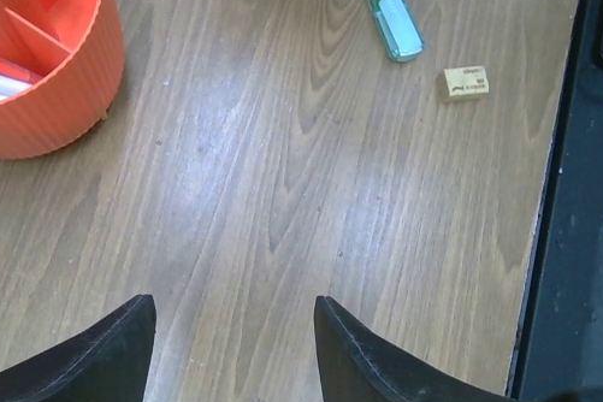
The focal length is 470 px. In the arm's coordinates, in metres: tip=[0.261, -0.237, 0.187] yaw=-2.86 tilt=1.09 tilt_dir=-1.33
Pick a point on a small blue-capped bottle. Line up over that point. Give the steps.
Small blue-capped bottle: at (401, 36)
Spot straight below the gripper: (228, 328)
Error right in the picture ≈ 0.127 m
Error up in the picture ≈ 0.213 m
Picture right, in the arm's axes = (cos(yaw), sin(yaw)) = (cos(-2.86), sin(-2.86)) = (-0.961, -0.278)
Picture up, in the arm's axes = (-sin(yaw), cos(yaw)) = (0.278, -0.961)
Move = error right · picture right + error up · picture up = 0.127 · (-0.961, -0.278) + 0.213 · (0.278, -0.961) = (-0.063, -0.240) m
New position = tip + move = (0.261, -0.237) + (-0.063, -0.240) = (0.198, -0.477) m
Distance to move = √((-0.063)² + (-0.240)²) = 0.248 m
Lined up to begin with (within 0.02 m)? 0.248 ≥ 0.02, so no
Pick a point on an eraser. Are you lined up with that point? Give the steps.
Eraser: at (460, 84)
Spot straight below the gripper: (228, 328)
Error right in the picture ≈ 0.171 m
Error up in the picture ≈ 0.178 m
Picture right, in the arm's axes = (cos(yaw), sin(yaw)) = (cos(-2.86), sin(-2.86)) = (-0.961, -0.278)
Picture up, in the arm's axes = (-sin(yaw), cos(yaw)) = (0.278, -0.961)
Move = error right · picture right + error up · picture up = 0.171 · (-0.961, -0.278) + 0.178 · (0.278, -0.961) = (-0.115, -0.219) m
New position = tip + move = (0.261, -0.237) + (-0.115, -0.219) = (0.146, -0.456) m
Distance to move = √((-0.115)² + (-0.219)²) = 0.247 m
Lined up (within 0.02 m)? 0.247 ≥ 0.02, so no
